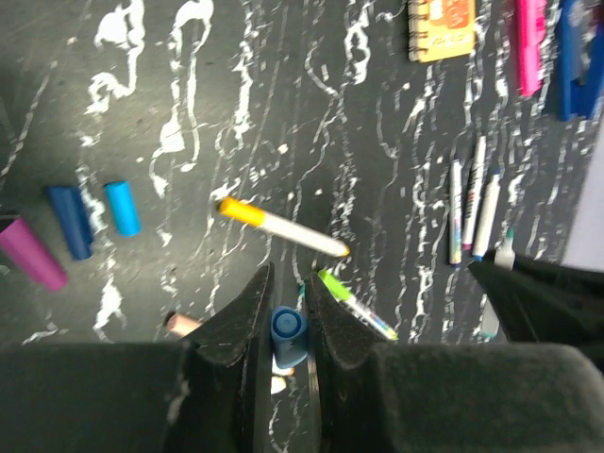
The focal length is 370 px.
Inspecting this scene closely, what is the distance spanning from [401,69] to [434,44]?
3.5cm

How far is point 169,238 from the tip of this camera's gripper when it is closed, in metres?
0.119

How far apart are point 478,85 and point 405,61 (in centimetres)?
11.5

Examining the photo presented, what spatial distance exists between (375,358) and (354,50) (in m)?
0.289

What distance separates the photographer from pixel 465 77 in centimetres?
36.4

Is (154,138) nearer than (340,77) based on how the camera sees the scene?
Yes

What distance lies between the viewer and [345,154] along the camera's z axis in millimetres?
302

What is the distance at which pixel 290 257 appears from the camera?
0.972ft

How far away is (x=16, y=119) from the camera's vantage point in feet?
0.586

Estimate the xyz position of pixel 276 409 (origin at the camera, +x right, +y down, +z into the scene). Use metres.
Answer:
(-0.017, 0.162, 0.331)

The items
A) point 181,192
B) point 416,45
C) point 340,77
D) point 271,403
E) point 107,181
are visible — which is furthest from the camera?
point 271,403

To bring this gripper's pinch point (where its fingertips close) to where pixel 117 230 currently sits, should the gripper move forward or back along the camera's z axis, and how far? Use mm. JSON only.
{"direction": "forward", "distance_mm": 68}

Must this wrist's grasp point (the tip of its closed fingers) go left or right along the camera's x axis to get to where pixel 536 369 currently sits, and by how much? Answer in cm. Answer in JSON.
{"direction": "right", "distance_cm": 2.3}

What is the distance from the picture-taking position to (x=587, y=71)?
1.498 feet

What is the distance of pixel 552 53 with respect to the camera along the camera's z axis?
1.465 feet

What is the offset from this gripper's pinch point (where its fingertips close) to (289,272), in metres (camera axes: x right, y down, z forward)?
(-0.003, 0.016, 0.150)

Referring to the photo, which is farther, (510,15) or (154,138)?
(510,15)

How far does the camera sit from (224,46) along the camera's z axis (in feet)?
0.740

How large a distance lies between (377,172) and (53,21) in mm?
248

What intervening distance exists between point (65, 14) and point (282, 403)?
0.321m

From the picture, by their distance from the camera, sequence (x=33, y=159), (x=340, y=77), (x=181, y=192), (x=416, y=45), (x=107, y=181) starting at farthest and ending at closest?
1. (x=416, y=45)
2. (x=340, y=77)
3. (x=181, y=192)
4. (x=107, y=181)
5. (x=33, y=159)

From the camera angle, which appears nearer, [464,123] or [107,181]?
[107,181]

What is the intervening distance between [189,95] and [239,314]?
6.68 inches

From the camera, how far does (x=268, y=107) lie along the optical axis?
252 millimetres

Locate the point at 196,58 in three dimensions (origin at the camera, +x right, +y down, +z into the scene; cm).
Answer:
(-5.9, -10.1, 21.9)

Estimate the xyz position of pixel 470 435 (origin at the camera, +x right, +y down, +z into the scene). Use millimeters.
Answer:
(14, 16, 29)

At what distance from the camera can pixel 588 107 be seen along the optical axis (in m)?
0.474
